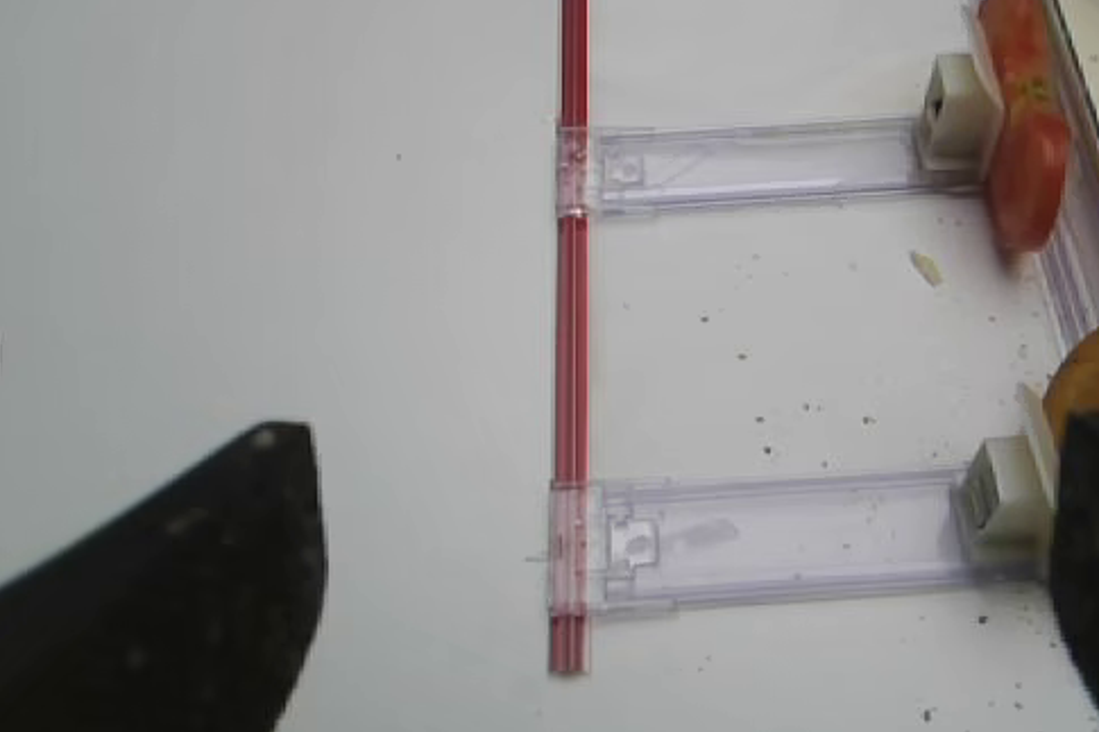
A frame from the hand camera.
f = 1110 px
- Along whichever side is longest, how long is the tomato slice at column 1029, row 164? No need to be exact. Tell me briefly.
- around 45 mm
